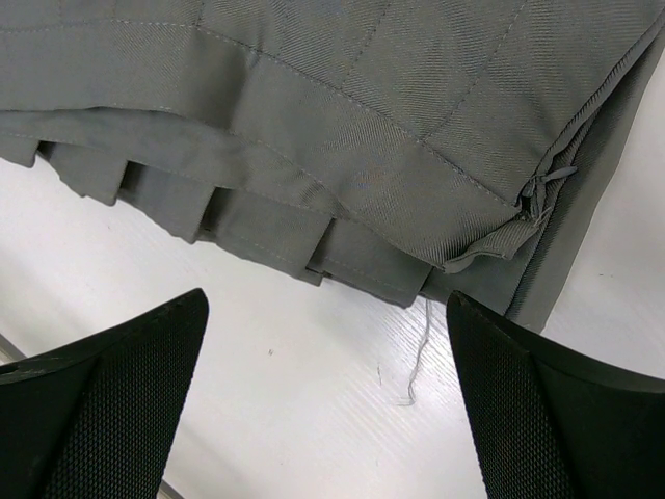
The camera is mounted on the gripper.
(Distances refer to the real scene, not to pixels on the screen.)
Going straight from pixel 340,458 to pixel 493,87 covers 25.9 centimetres.
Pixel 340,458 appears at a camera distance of 28.9 centimetres.
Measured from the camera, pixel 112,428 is 8.8 centimetres away.
